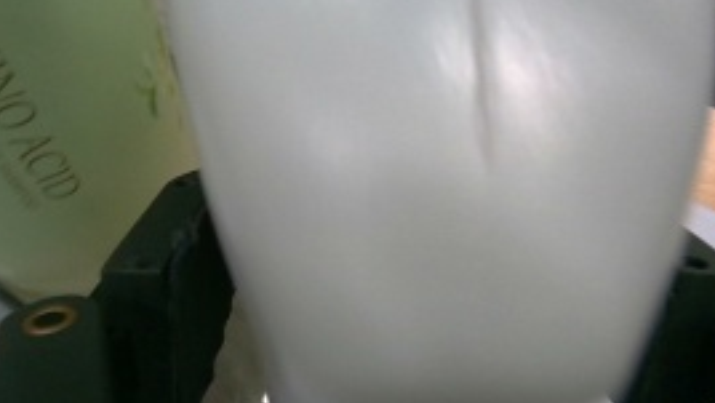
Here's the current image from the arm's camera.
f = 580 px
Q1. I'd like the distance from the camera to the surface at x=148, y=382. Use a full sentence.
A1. The surface at x=148, y=382 sits 0.073 meters from the camera.

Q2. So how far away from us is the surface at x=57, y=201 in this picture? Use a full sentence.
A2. The surface at x=57, y=201 is at a depth of 0.135 meters.

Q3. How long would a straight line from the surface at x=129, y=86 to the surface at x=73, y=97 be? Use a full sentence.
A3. The direct distance between the surface at x=129, y=86 and the surface at x=73, y=97 works out to 0.014 meters.

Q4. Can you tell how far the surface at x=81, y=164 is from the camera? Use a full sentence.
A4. Looking through the camera, the surface at x=81, y=164 is about 0.131 meters away.

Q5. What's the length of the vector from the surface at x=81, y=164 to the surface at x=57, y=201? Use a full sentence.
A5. The actual distance between the surface at x=81, y=164 and the surface at x=57, y=201 is close to 0.012 meters.

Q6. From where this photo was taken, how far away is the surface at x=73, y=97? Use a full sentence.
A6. Relative to the camera, the surface at x=73, y=97 sits at a depth of 0.118 meters.

